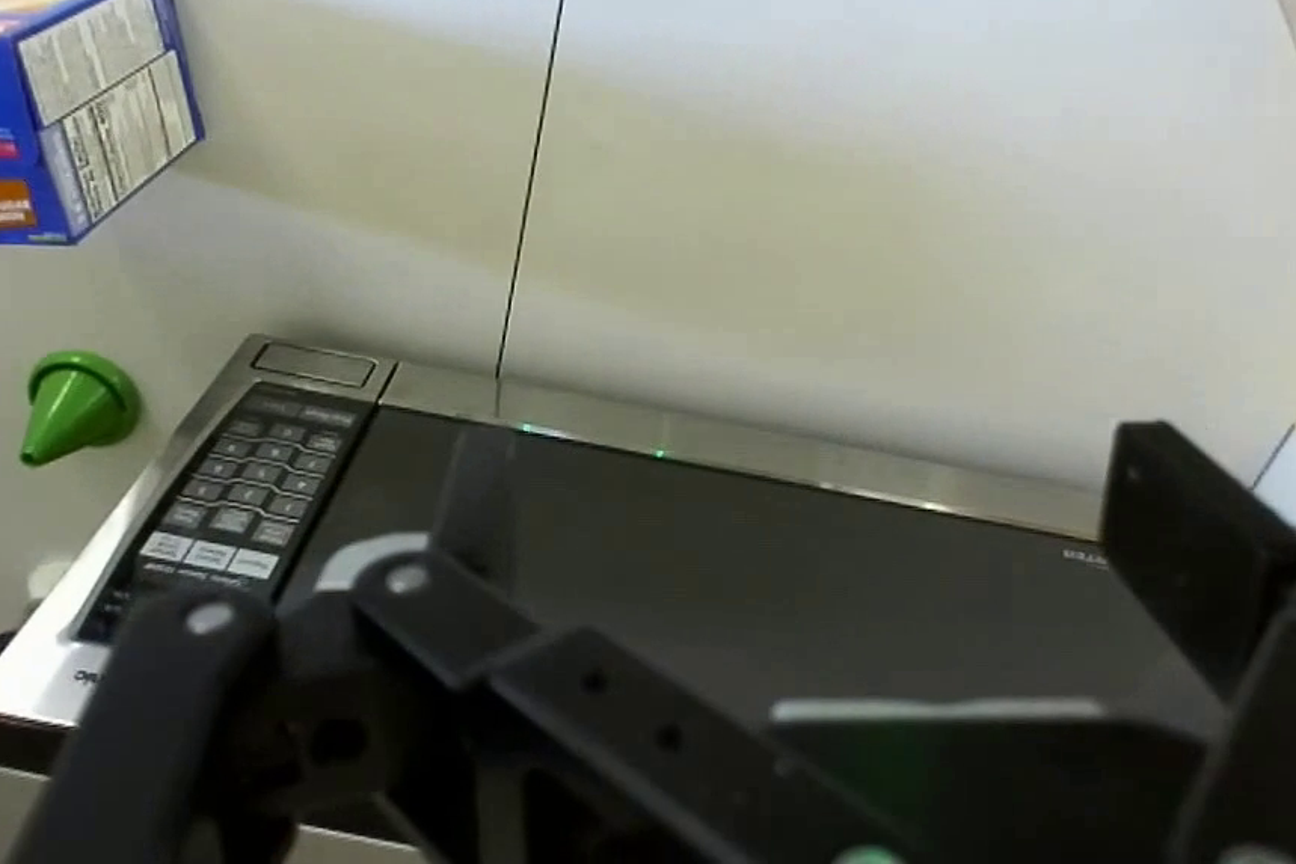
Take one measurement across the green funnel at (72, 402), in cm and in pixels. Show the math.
Physical size ≈ 6.5 cm
Edge pixels: (58, 353), (87, 449)
Size in pixels = √((87 - 58)² + (449 - 353)²) = 100 px
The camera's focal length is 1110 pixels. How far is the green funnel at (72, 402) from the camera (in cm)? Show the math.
Distance from the camera = focal length × physical size / size in pixels = 1110 × 6.5 / 100 = 72.2 cm
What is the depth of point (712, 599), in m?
0.538
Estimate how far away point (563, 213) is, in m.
0.617
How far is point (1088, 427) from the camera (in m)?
0.647
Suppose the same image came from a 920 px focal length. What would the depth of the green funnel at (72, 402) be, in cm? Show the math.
Distance from the camera = focal length × physical size / size in pixels = 920 × 6.5 / 100 = 59.8 cm
